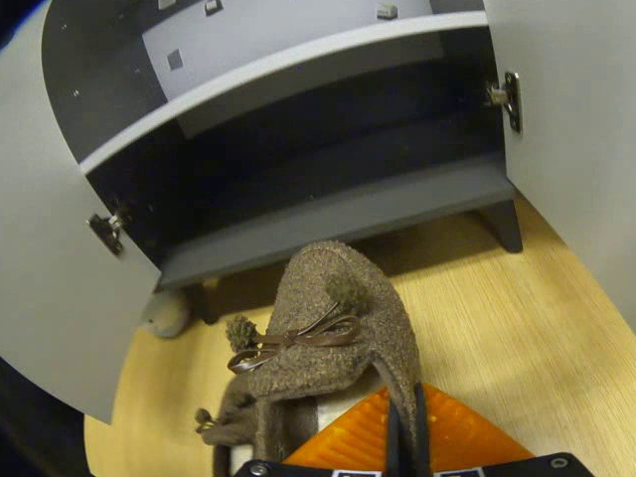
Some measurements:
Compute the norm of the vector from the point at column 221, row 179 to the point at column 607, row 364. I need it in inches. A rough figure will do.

28 in

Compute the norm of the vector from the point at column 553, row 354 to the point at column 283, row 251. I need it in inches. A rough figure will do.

13 in

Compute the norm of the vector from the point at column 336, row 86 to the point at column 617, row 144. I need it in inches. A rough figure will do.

19 in

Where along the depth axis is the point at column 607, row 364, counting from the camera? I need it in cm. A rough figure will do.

21 cm

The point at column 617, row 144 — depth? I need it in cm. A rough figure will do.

11 cm

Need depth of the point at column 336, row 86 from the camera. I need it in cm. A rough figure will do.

51 cm

